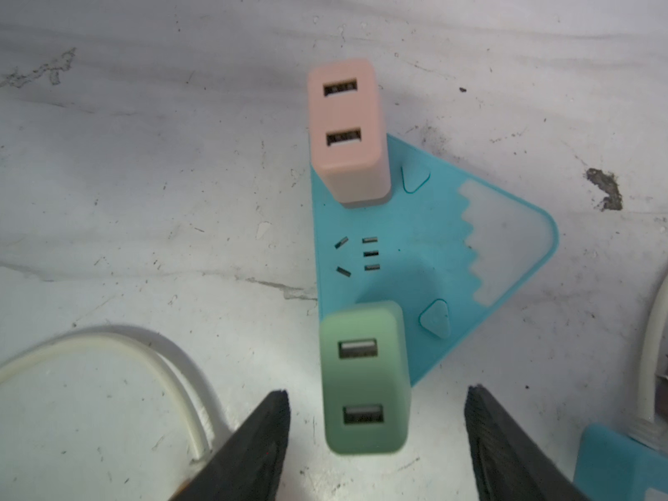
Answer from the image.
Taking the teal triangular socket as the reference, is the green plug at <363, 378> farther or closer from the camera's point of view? Closer
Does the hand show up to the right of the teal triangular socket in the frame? No
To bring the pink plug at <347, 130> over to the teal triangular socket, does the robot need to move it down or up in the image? Down
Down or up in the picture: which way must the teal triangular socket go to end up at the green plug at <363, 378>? Down
